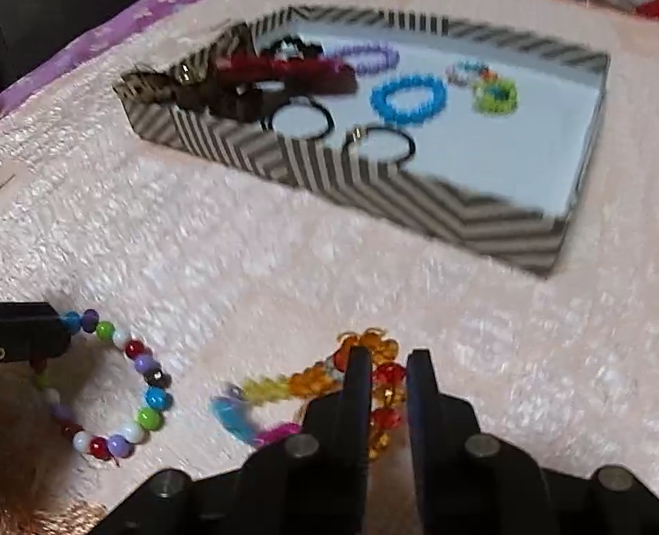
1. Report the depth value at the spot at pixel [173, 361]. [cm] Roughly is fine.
Around 18cm.
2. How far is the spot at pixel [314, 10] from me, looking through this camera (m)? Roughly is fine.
0.40m or so.
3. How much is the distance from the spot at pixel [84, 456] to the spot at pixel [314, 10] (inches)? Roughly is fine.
Roughly 17in in a straight line.
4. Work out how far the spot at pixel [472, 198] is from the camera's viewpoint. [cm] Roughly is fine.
Roughly 17cm.
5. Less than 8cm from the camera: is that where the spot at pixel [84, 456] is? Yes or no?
No.
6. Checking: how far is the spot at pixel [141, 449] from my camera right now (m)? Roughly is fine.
Close to 0.15m.
